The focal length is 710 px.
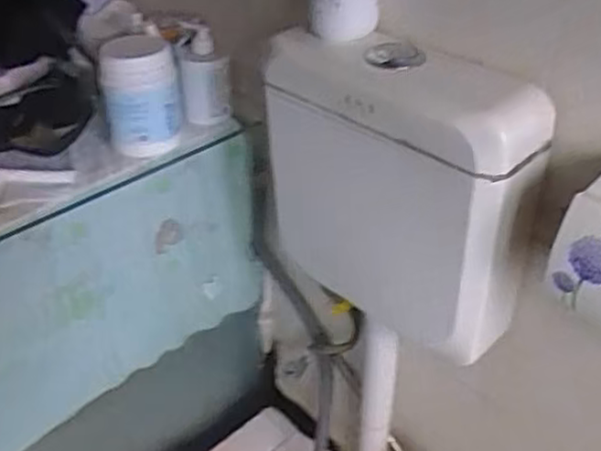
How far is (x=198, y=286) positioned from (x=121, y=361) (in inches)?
7.12

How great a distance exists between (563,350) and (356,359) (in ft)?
1.258

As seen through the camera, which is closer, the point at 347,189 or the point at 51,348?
the point at 347,189

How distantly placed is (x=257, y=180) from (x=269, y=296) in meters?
0.272

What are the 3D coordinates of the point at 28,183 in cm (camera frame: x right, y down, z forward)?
(-37.5, -5.9, 98.1)

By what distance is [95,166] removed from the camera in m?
1.021

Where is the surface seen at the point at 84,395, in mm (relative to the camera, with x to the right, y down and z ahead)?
(-339, 266, 1132)

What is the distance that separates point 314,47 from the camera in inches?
33.35

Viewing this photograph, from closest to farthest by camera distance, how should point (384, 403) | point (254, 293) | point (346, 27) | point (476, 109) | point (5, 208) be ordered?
point (476, 109) < point (346, 27) < point (5, 208) < point (384, 403) < point (254, 293)

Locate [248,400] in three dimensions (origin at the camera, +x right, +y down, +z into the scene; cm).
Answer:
(-10.6, 35.5, 146.4)

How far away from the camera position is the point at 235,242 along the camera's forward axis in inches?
49.84

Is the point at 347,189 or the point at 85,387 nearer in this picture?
the point at 347,189

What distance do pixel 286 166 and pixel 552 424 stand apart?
518 millimetres

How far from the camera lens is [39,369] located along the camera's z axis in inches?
42.10

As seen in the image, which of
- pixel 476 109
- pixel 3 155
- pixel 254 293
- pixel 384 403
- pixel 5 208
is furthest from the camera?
pixel 254 293

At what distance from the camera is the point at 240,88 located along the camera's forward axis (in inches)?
42.70

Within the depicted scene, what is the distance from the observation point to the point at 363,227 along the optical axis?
1.025 m

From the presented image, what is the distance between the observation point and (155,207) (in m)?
1.062

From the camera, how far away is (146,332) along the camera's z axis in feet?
3.806

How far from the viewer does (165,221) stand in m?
1.096

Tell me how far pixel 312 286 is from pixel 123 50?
1.592 ft

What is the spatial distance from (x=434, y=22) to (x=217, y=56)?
382 mm
